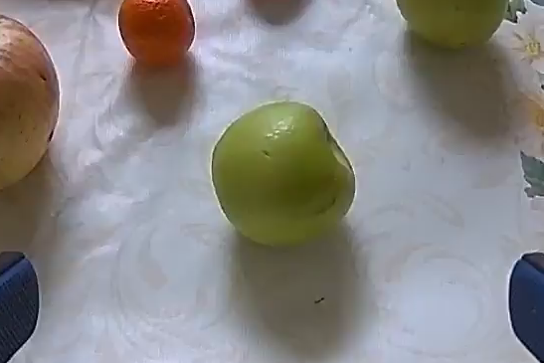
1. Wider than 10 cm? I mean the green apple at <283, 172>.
No
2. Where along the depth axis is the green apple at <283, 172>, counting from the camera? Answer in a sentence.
In camera coordinates, the green apple at <283, 172> has a depth of 247 mm.
